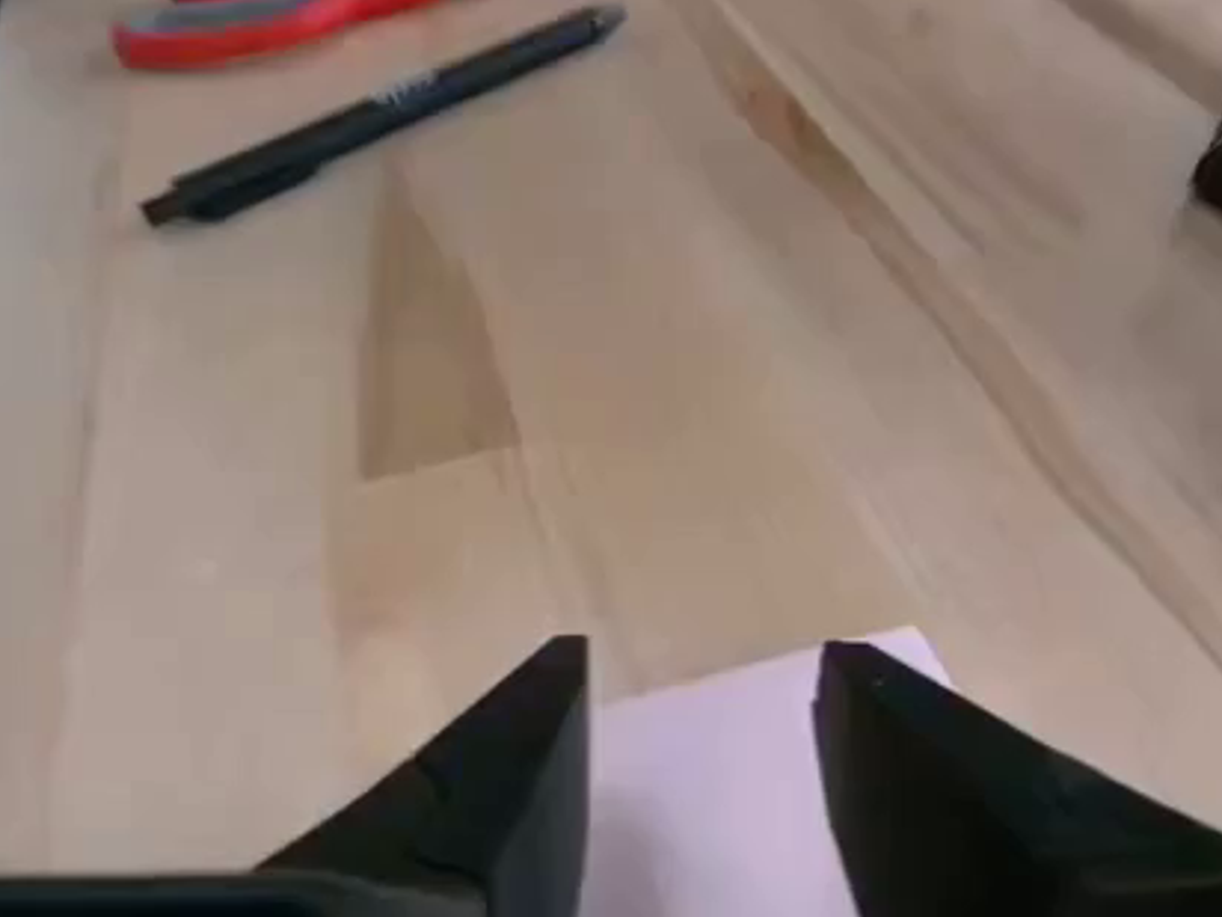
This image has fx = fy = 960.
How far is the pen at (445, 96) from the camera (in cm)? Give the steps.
Actual span ~ 14.5 cm
Endpoints: (150, 220), (618, 24)
Span in the image = sqrt((618 - 150)**2 + (220 - 24)**2) = 507 px
Distance = focal length * actual span / span in the image = 960 * 14.5 / 507 = 27.5 cm
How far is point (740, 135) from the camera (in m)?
0.244
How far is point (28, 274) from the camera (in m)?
0.231
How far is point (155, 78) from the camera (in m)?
0.294
